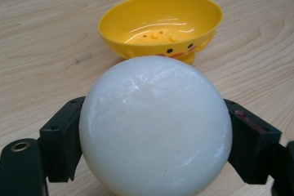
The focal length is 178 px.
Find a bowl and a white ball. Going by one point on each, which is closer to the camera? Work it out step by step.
Bowl: pixel (161, 26), depth ≈ 20.3 cm
White ball: pixel (155, 126), depth ≈ 6.8 cm
Depths: 6.8 < 20.3
Closer: white ball
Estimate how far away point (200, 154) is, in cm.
6.6
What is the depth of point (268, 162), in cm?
6.8
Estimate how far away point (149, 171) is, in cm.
6.3
